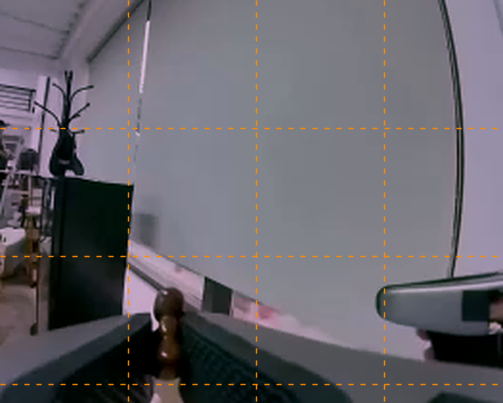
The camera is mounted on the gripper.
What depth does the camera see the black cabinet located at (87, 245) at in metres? 1.22
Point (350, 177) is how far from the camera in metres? 0.87
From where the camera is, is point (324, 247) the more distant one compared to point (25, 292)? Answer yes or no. No.
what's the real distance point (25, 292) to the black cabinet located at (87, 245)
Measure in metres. 1.44
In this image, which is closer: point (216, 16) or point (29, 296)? point (216, 16)
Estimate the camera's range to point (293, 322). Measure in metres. 1.23
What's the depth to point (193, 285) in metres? 1.75
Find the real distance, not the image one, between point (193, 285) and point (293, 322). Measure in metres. 0.74
